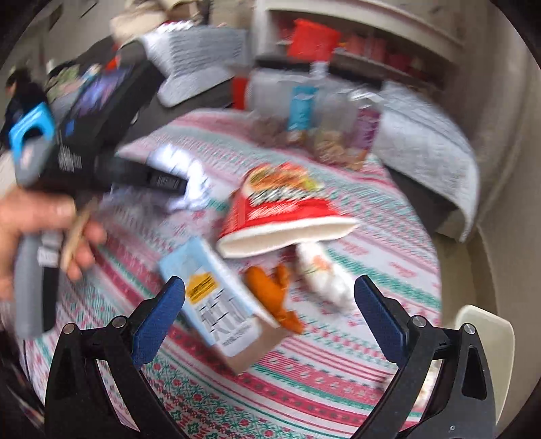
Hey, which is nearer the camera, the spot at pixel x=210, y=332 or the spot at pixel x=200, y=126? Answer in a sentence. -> The closer one is the spot at pixel x=210, y=332.
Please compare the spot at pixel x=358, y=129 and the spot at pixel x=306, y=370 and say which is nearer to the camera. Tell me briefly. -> The spot at pixel x=306, y=370.
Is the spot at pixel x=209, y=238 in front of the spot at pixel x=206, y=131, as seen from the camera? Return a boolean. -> True
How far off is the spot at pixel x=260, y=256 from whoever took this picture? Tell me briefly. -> About 21.4 cm from the camera.
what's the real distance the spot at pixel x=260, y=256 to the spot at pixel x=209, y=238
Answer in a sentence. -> I'd say 6.0 cm.
